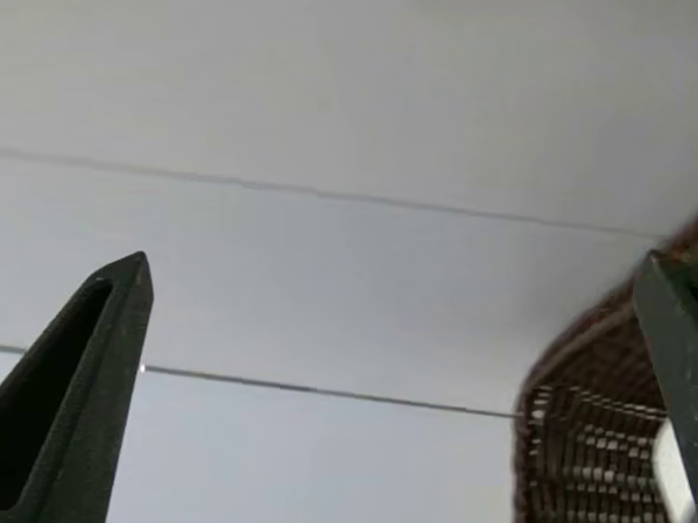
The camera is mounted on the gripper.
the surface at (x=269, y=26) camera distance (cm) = 21.0
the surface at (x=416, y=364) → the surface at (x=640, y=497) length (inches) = 6.1
